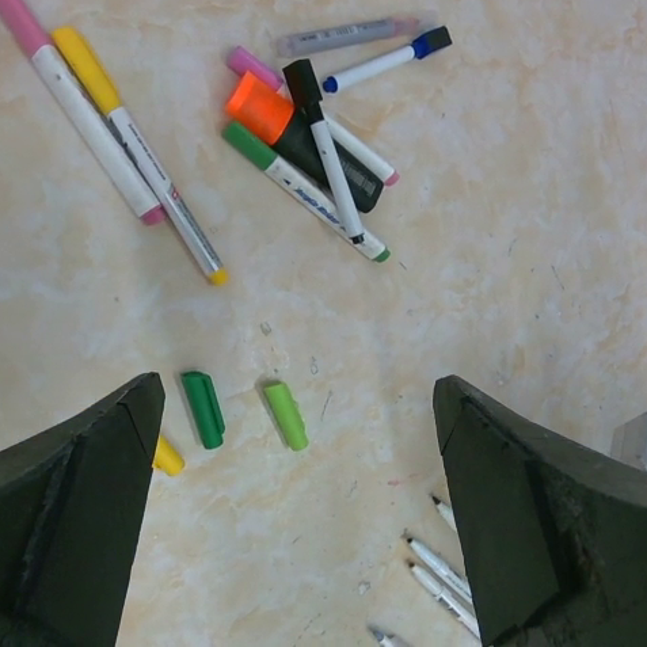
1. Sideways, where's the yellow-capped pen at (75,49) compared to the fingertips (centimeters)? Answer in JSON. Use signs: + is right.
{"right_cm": -10.7}
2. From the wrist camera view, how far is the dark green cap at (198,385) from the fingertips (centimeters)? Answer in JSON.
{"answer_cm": 13.6}
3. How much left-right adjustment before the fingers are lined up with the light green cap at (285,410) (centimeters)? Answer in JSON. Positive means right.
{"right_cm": -0.8}
